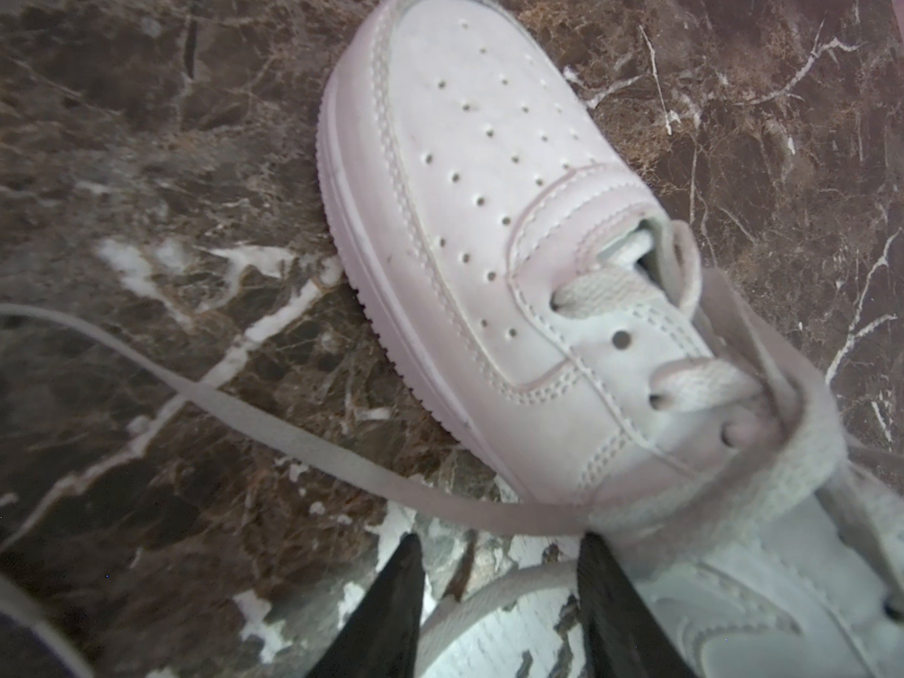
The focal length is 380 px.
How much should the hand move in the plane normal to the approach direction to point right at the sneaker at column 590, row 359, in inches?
right 0.8 in, then up 1.9 in

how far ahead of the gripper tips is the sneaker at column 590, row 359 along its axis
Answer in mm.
6 mm

